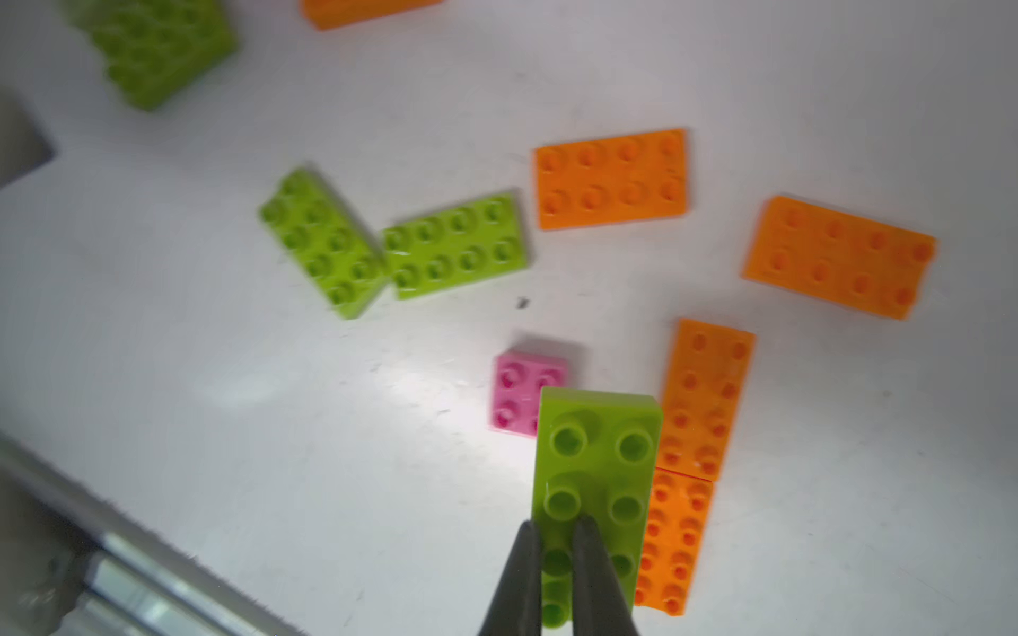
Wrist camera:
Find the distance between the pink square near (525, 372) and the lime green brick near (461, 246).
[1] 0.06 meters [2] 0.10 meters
1
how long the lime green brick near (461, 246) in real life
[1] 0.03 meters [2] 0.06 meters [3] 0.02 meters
2
